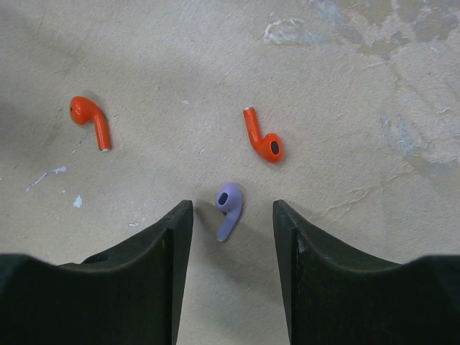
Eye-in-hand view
- Can you tell how far the lavender earbud is from the camera? No need to be exact.
- Measured from the camera, the lavender earbud is 6 inches away.
